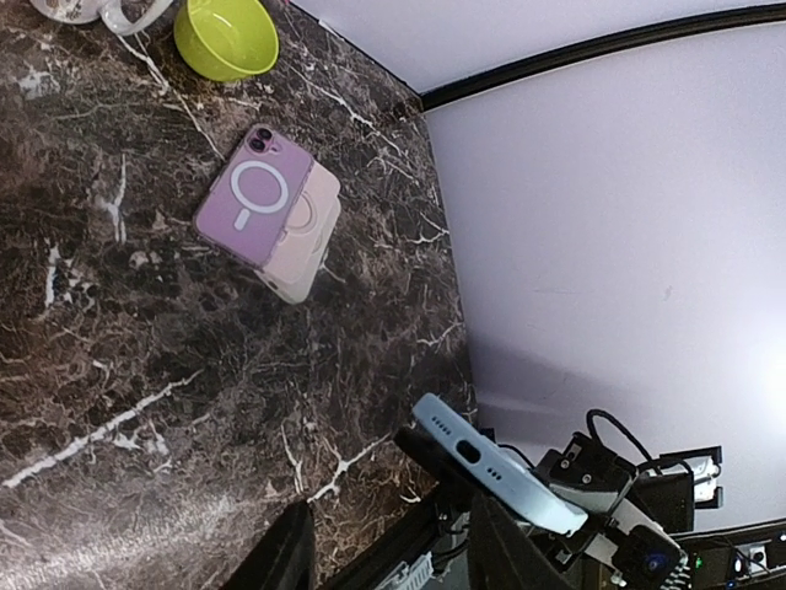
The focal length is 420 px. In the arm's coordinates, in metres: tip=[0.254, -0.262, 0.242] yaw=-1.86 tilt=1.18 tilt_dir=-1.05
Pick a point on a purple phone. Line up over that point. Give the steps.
Purple phone: pixel (243, 212)
Where the gripper would land: (78, 446)
Error right in the picture: about 0.103 m
Error up in the picture: about 0.199 m
Picture right, in the arm's axes = (cos(yaw), sin(yaw)) = (cos(-1.86), sin(-1.86)) = (-0.285, -0.958)
Picture up, in the arm's axes = (-sin(yaw), cos(yaw)) = (0.958, -0.285)
Move = error right * picture right + error up * picture up = 0.103 * (-0.285, -0.958) + 0.199 * (0.958, -0.285) = (0.161, -0.155) m
New position = tip + move = (0.254, -0.262) + (0.161, -0.155) = (0.415, -0.417) m
Length of the move = sqrt(0.161^2 + (-0.155)^2) = 0.223 m
Lined up to begin with (within 0.02 m)? 0.223 >= 0.02, so no
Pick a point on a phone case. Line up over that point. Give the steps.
Phone case: pixel (290, 269)
Where the gripper would land: (78, 446)
Error right in the picture: about 0.156 m
Error up in the picture: about 0.161 m
Picture right, in the arm's axes = (cos(yaw), sin(yaw)) = (cos(-1.86), sin(-1.86)) = (-0.285, -0.958)
Picture up, in the arm's axes = (-sin(yaw), cos(yaw)) = (0.958, -0.285)
Move = error right * picture right + error up * picture up = 0.156 * (-0.285, -0.958) + 0.161 * (0.958, -0.285) = (0.110, -0.195) m
New position = tip + move = (0.254, -0.262) + (0.110, -0.195) = (0.364, -0.457) m
Length of the move = sqrt(0.110^2 + (-0.195)^2) = 0.224 m
Lined up to begin with (within 0.02 m)? 0.224 >= 0.02, so no
